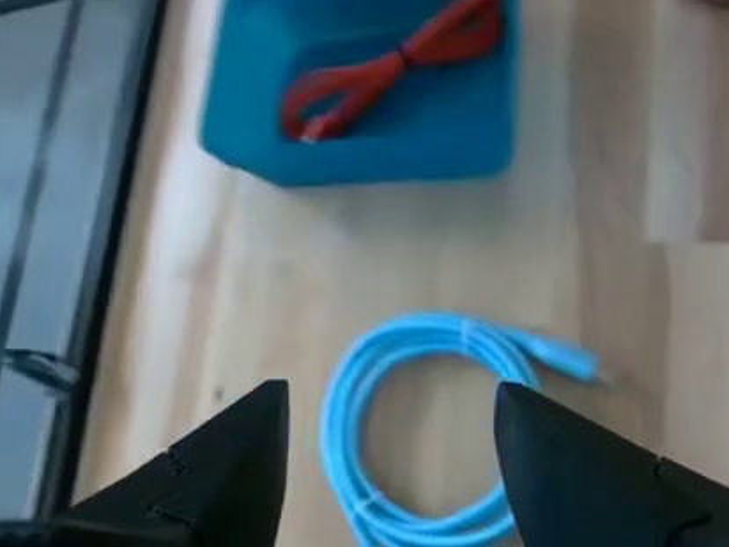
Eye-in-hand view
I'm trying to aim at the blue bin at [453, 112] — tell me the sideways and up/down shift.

6.0 cm right, 5.4 cm up

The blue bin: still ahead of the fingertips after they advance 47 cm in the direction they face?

Nope

